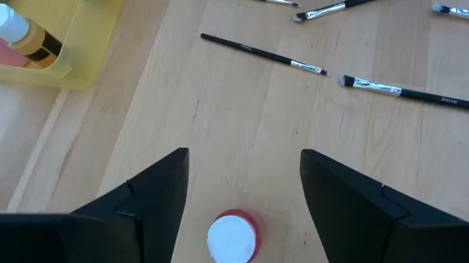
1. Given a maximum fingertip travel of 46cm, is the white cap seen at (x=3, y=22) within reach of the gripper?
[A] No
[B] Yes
[B] Yes
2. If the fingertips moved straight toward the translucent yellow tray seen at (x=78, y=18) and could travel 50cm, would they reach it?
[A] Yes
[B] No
[A] Yes
